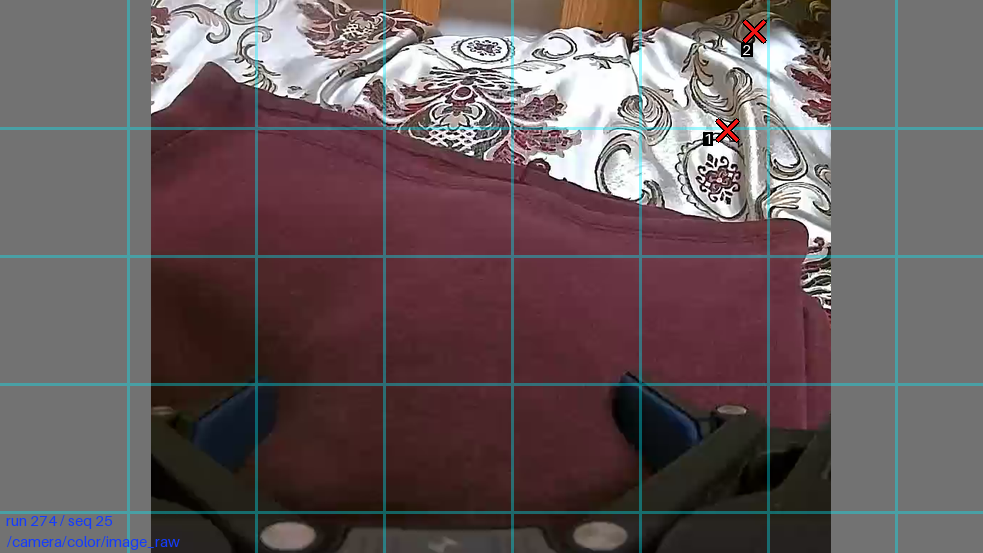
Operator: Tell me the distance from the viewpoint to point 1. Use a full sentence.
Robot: The depth of point 1 is 36.5 centimeters.
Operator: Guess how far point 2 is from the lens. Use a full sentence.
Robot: Point 2 is at a depth of 43.8 centimeters.
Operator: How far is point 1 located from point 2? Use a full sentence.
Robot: A straight line from point 1 to point 2 would be 17.0 centimeters long.
